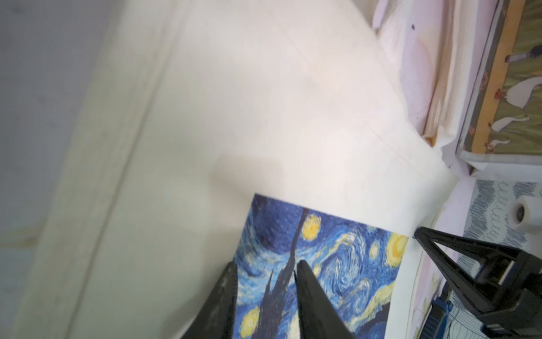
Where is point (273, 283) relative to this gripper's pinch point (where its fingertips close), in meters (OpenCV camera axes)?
(0.003, 0.016, 0.019)

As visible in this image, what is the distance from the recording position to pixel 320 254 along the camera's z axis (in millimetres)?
134

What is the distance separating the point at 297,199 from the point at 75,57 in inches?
4.14

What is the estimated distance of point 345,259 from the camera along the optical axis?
0.503ft

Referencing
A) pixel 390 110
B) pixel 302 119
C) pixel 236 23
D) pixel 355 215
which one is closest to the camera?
pixel 236 23

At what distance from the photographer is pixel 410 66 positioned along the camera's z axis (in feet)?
0.546

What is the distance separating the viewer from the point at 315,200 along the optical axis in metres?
0.119

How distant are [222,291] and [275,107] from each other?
72 millimetres

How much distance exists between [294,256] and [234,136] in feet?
0.276

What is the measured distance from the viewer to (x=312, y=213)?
0.121 m

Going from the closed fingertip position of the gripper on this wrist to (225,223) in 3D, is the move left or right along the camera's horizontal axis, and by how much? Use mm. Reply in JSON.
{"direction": "left", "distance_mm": 20}

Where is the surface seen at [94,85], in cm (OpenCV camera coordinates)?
(-5.5, -2.3, 6.0)

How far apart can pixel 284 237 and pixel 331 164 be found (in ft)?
0.160

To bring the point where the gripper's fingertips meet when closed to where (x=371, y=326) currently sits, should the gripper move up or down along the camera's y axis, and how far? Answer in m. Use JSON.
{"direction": "down", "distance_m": 0.114}

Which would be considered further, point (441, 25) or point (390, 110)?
point (441, 25)

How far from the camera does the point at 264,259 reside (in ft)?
0.354

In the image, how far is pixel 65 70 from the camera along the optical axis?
5.7cm

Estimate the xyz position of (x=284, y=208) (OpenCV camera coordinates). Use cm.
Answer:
(1.0, 2.3, 10.8)

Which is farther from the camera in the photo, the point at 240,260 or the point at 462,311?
the point at 462,311

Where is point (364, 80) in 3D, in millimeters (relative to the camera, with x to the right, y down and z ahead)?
(52, -42, 102)

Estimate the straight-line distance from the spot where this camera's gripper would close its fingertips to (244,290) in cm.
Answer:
2.0

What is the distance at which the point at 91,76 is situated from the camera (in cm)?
6.0

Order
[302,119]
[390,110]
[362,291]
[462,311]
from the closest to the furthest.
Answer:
[302,119] < [390,110] < [362,291] < [462,311]

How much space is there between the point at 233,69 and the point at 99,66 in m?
0.042

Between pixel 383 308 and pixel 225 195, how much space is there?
0.244 metres

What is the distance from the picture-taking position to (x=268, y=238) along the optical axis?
0.349 ft
